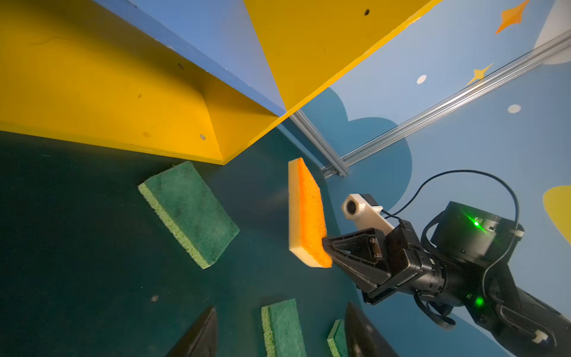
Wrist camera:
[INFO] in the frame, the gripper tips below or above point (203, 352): above
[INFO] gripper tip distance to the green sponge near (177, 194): 0.191 meters
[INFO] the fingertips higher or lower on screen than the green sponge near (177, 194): lower
